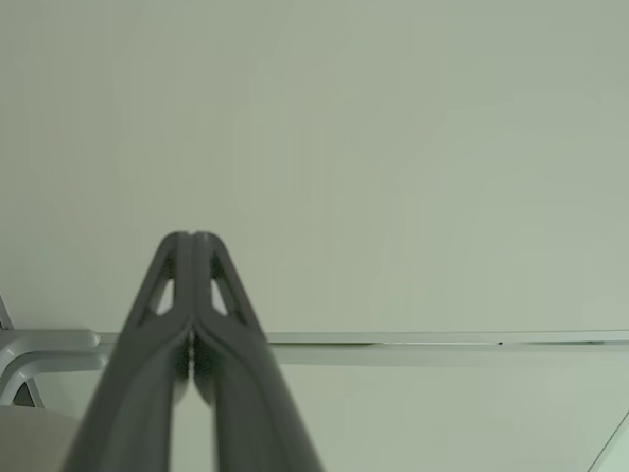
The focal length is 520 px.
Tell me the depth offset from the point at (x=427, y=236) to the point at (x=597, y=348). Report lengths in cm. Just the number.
16.4
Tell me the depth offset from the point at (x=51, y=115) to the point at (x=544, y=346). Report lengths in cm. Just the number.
33.8
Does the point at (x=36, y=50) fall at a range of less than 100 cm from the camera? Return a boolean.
True
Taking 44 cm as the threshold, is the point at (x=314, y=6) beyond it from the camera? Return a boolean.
True
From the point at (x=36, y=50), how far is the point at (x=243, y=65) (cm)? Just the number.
23.3
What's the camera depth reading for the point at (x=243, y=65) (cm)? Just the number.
57.1
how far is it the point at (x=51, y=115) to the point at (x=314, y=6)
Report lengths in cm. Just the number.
32.3
